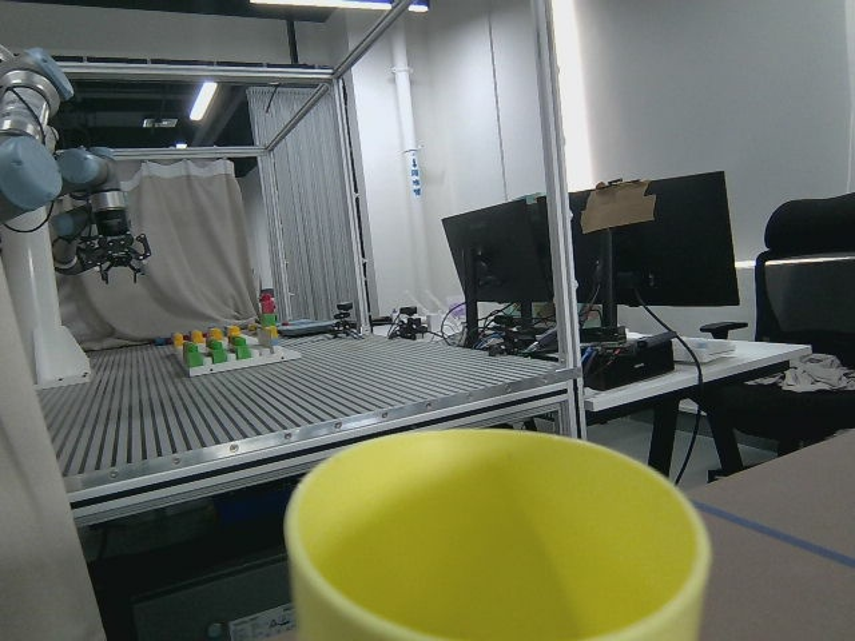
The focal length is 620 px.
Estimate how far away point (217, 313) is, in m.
3.058
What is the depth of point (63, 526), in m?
0.731
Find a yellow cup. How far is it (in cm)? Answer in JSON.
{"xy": [497, 534], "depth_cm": 14.9}
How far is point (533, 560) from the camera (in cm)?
14.5
